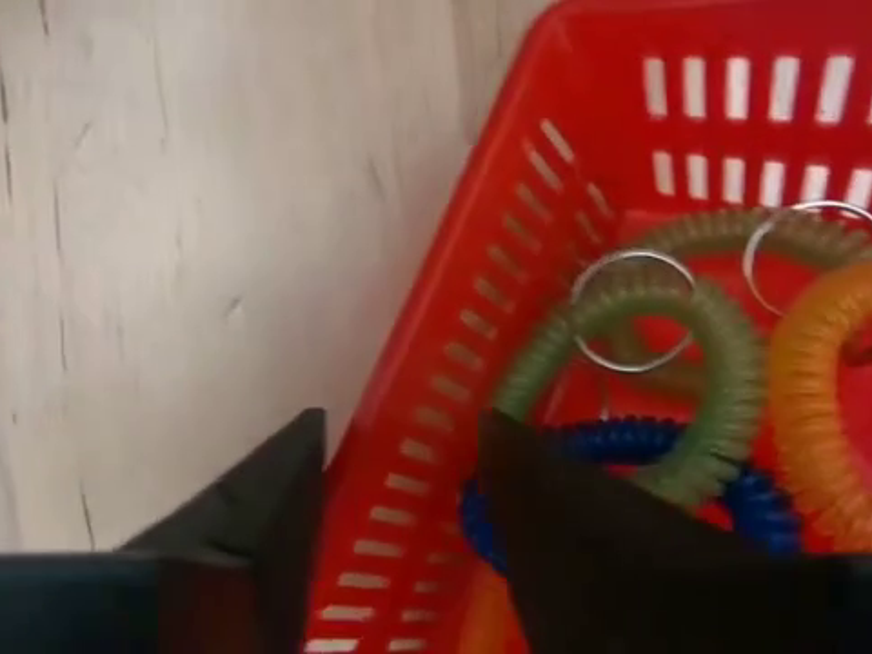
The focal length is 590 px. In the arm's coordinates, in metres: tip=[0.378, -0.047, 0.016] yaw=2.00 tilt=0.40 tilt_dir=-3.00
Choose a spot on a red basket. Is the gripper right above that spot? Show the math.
Red basket: pixel (685, 106)
Spot straight below the gripper: (416, 429)
Error right in the picture ≈ 0.050 m
Error up in the picture ≈ 0.061 m
Picture right, in the arm's axes = (cos(yaw), sin(yaw)) = (cos(2.00), sin(2.00)) = (-0.416, 0.909)
Picture up, in the arm's axes = (-sin(yaw), cos(yaw)) = (-0.909, -0.416)
Move = error right * picture right + error up * picture up = 0.050 * (-0.416, 0.909) + 0.061 * (-0.909, -0.416) = (-0.076, 0.020) m
New position = tip + move = (0.378, -0.047) + (-0.076, 0.020) = (0.302, -0.027) m
Length of the move = sqrt((-0.076)^2 + 0.020^2) = 0.079 m
Lined up (within 0.02 m)? 0.079 >= 0.02, so no
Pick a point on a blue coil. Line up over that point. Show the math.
Blue coil: pixel (622, 442)
Spot straight below the gripper: (416, 429)
Error right in the picture ≈ 0.035 m
Error up in the picture ≈ -0.002 m
Picture right, in the arm's axes = (cos(yaw), sin(yaw)) = (cos(2.00), sin(2.00)) = (-0.416, 0.909)
Picture up, in the arm's axes = (-sin(yaw), cos(yaw)) = (-0.909, -0.416)
Move = error right * picture right + error up * picture up = 0.035 * (-0.416, 0.909) + (-0.002) * (-0.909, -0.416) = (-0.013, 0.033) m
New position = tip + move = (0.378, -0.047) + (-0.013, 0.033) = (0.365, -0.014) m
Length of the move = sqrt((-0.013)^2 + 0.033^2) = 0.035 m
Lined up before the move (within 0.02 m)? 0.035 >= 0.02, so no
